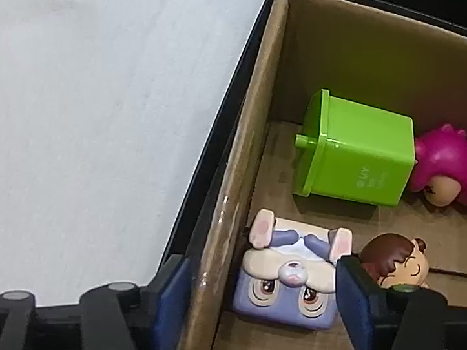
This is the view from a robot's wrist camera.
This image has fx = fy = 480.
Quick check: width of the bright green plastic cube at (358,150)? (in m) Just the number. 0.056
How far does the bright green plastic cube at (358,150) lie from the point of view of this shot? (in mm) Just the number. 209
